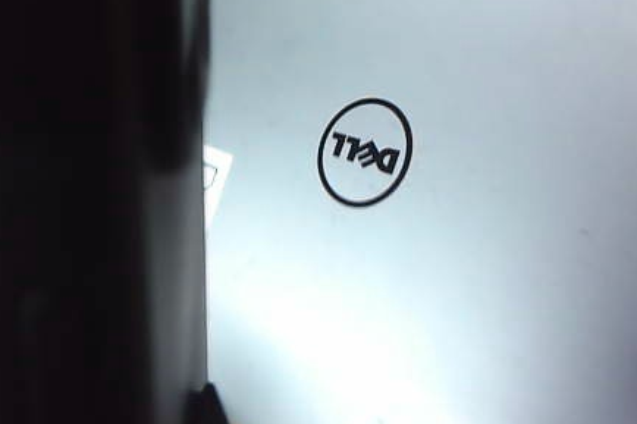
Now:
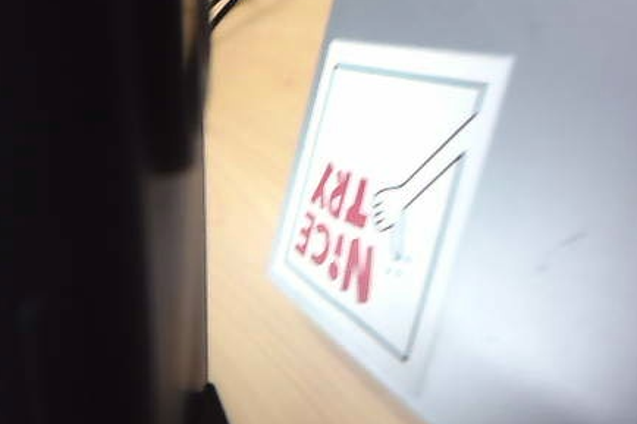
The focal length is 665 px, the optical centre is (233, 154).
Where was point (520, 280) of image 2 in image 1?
[228, 283]
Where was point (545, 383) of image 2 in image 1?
[235, 337]
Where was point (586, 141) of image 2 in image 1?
[263, 211]
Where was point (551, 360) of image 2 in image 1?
[239, 324]
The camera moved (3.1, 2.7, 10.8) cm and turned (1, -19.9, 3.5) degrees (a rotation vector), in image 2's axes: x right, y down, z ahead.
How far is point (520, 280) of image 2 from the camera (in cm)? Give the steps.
Same point in image 1: (228, 283)
Lens distortion: small
Without the rotation = (228, 283) rotated by (-1, 19.9, -3.5) degrees = (478, 296)
Shift in x = 478 - 520 = -42 px
Pixels from centre = 478 - 233 = 245 px
Depth = (focal length × move right - pixels from centre × move ahead) / shift = (665 × 3.1 - 245 × 10.8) / (-42) = (2061.5 - 2646) / (-42) = -584.5 / (-42) = 13.9 cm
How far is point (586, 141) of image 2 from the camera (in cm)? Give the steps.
Same point in image 1: (263, 211)
Lens distortion: small
Without the rotation = (263, 211) rotated by (-1, 19.9, -3.5) degrees = (513, 218)
Shift in y = 218 - 141 = 77 px
Pixels from centre = 218 - 154 = 64 px
Depth = (focal length × move down - pixels from centre × move ahead) / shift = (665 × 2.7 - 64 × 10.8) / 77 = (1795.5 - 691.2) / 77 = 1104.3 / 77 = 14.3 cm
